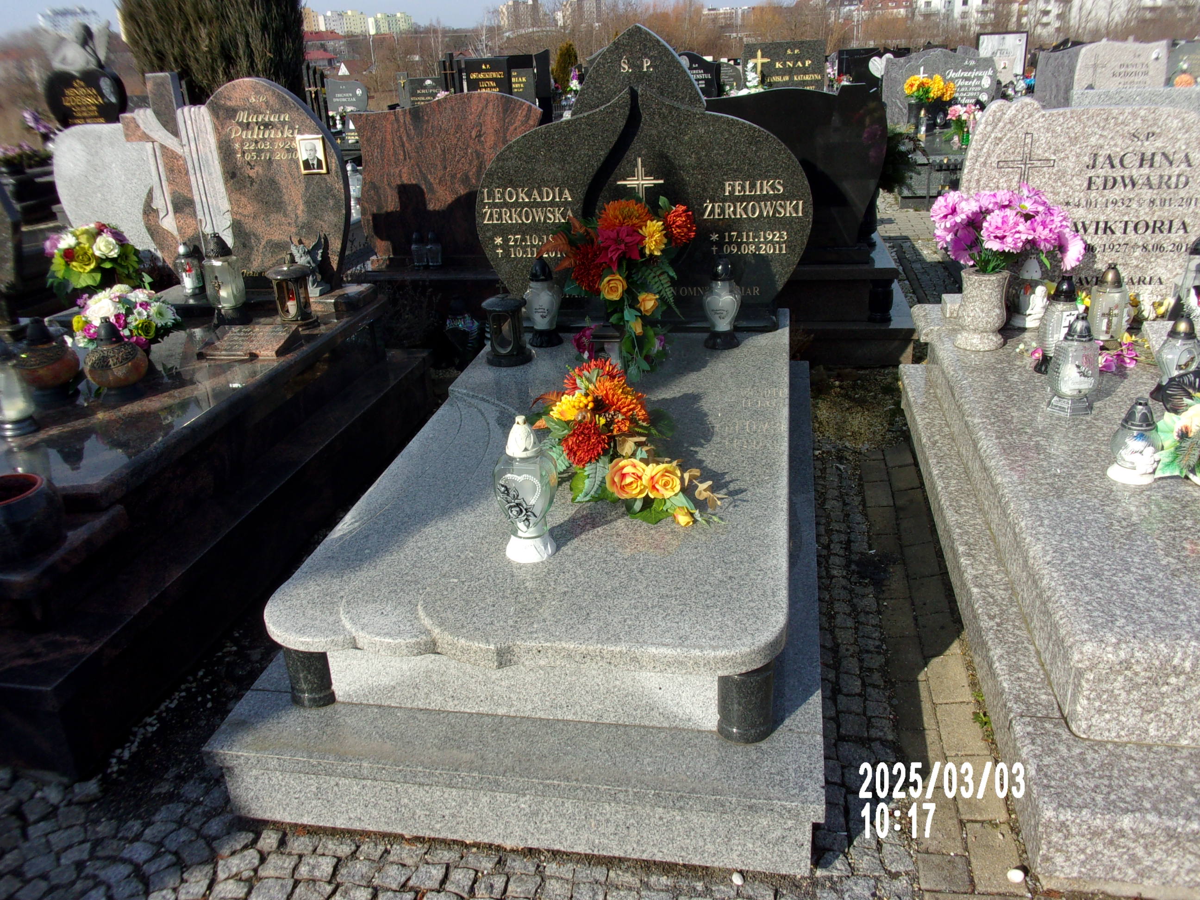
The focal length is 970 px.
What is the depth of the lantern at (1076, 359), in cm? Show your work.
Edges: (1078, 314), (1076, 416)
Actual size: about 31.2 cm
Size in the image = sqrt((1078 - 1076)^2 + (416 - 314)^2) = 102 px
Distance = focal length * actual size / size in the image = 970 * 31.2 / 102 = 296.7 cm
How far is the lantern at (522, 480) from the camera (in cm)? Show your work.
Edges: (524, 415), (524, 563)
Actual size: about 34.5 cm
Size in the image = 563 - 415 = 148 px
Distance = focal length * actual size / size in the image = 970 * 34.5 / 148 = 226.1 cm
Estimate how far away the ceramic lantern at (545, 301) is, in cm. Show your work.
Edges: (541, 256), (542, 347)
Actual size: about 34.7 cm
Size in the image = sqrt((542 - 541)^2 + (347 - 256)^2) = 91 px
Distance = focal length * actual size / size in the image = 970 * 34.7 / 91 = 369.9 cm
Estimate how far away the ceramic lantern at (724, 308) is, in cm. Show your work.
Edges: (722, 255), (722, 349)
Actual size: about 35.8 cm
Size in the image = 349 - 255 = 94 px
Distance = focal length * actual size / size in the image = 970 * 35.8 / 94 = 369.4 cm
